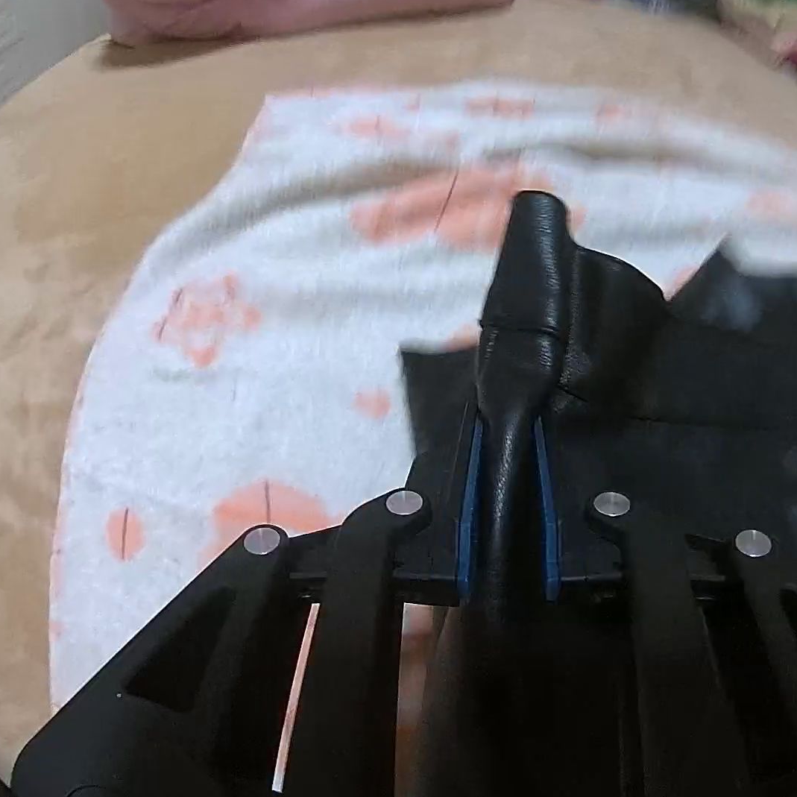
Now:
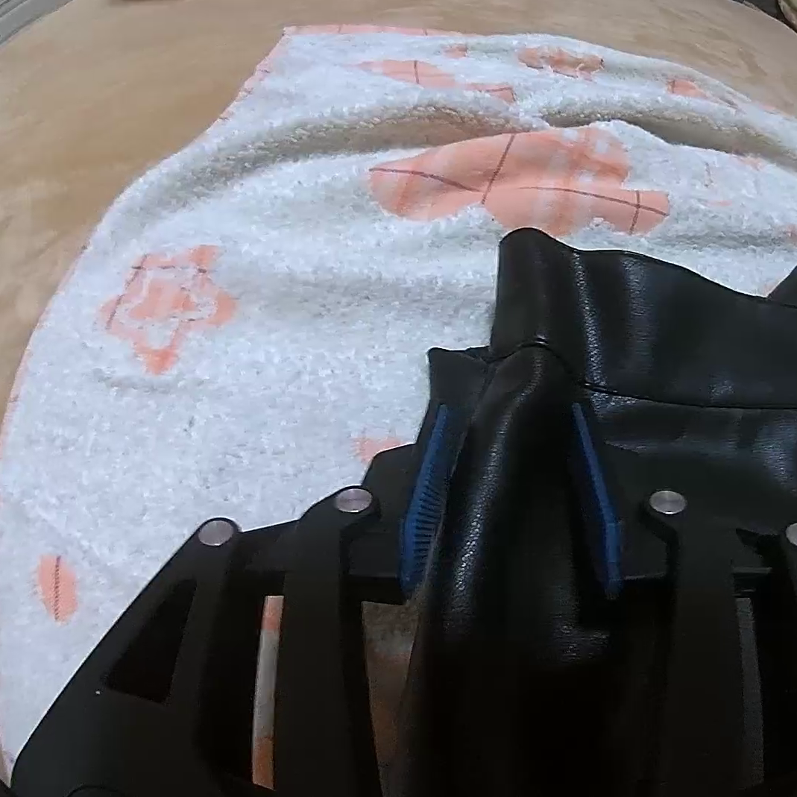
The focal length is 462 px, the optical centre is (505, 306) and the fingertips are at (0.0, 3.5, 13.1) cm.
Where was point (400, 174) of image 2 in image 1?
[373, 211]
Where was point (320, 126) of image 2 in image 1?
[309, 178]
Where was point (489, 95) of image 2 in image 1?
[437, 142]
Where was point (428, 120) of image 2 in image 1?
[391, 168]
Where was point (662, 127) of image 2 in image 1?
[585, 151]
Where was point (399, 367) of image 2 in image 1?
[381, 346]
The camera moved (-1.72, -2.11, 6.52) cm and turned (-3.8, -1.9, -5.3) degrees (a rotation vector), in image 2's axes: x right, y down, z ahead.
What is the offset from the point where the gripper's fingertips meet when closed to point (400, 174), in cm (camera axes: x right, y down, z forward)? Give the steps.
In image 1: (373, 211)
Lens distortion: small
Without the rotation = (373, 211) rotated by (3.8, 1.9, 5.3) degrees = (398, 168)
Disparity in y = 168 - 174 = -6 px, too small to triangulate
Depth by eye ≈ 20.7 cm
Right of the camera ≈ -4.9 cm
Down from the camera ≈ -6.2 cm
From the fingertips = (right, down, depth) - fingertips = (-4.9, -6.2, 20.7) - (0.0, 3.5, 13.1) = (-4.9, -9.7, 7.6) cm
Between the fingers? no
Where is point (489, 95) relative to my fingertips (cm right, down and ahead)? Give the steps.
In image 1: (437, 142)
Lens distortion: too large to triangulate
Depth by eye ≈ 25.8 cm
Right of the camera ≈ -1.0 cm
Down from the camera ≈ -12.8 cm
From the fingertips = (right, down, depth) - fingertips = (-1.0, -12.8, 25.8) - (0.0, 3.5, 13.1) = (-1.0, -16.3, 12.7) cm
Between the fingers? no
